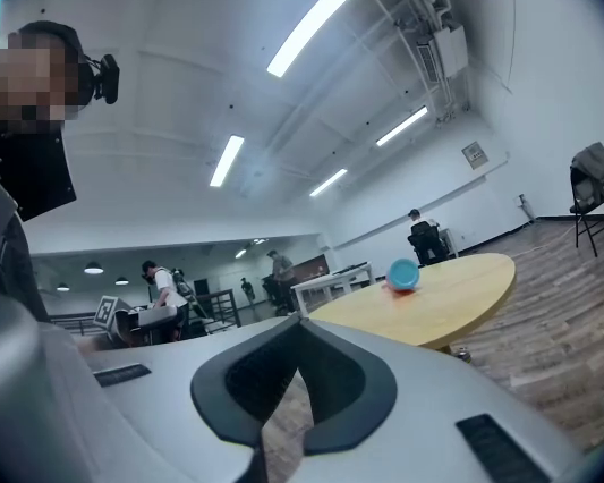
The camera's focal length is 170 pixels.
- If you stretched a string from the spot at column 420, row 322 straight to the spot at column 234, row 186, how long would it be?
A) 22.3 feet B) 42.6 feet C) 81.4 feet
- A
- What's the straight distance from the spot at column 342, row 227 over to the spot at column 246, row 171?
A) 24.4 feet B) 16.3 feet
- B
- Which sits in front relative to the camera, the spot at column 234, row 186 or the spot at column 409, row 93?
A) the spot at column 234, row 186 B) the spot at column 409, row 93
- B
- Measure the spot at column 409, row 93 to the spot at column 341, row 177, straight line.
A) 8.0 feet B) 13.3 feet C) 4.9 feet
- B
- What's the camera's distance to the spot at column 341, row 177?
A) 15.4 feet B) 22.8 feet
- B
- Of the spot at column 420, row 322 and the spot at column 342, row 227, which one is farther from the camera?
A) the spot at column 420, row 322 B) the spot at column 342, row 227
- B
